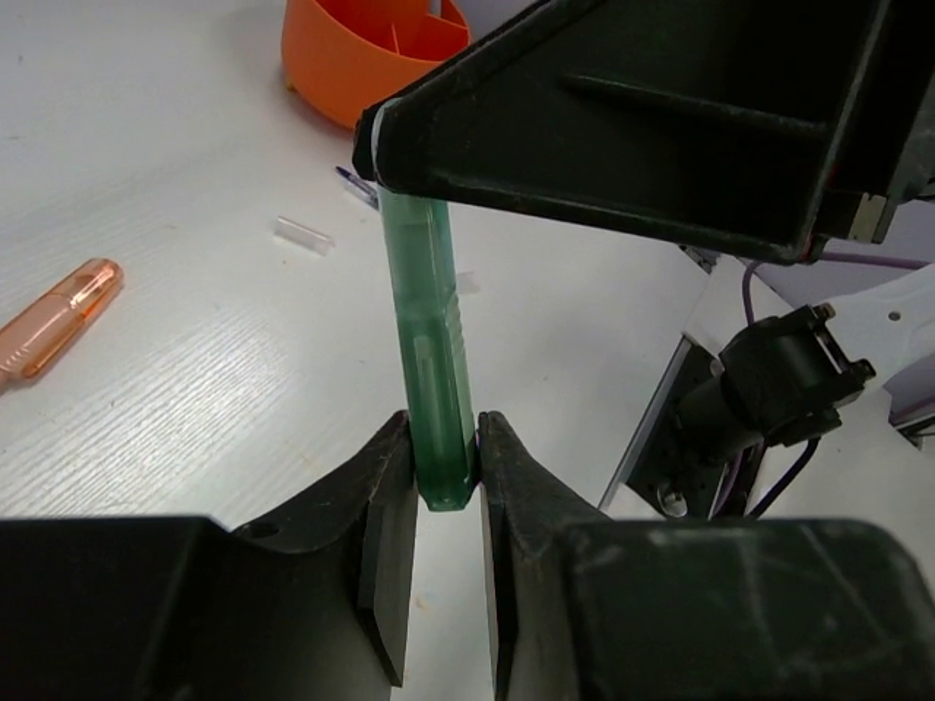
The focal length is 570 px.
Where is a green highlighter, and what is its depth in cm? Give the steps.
Position in the image: (417, 232)
Endpoints: (401, 351), (463, 343)
Apparent size = sqrt((463 - 401)^2 + (351 - 343)^2) = 63 px
True size ≈ 1.3 cm
Distance from the camera = focal length * true size / apparent size = 570 * 1.3 / 63 = 11.8 cm
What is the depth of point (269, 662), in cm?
3.8
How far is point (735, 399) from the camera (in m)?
0.43
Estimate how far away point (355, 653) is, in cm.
6.3
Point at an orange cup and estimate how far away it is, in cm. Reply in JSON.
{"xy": [352, 51], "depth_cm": 42.7}
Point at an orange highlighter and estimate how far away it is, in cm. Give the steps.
Position in the image: (34, 339)
Endpoints: (35, 302), (72, 339)
Apparent size = sqrt((72 - 35)^2 + (339 - 302)^2) = 52 px
True size ≈ 2.7 cm
Distance from the camera = focal length * true size / apparent size = 570 * 2.7 / 52 = 29.6 cm
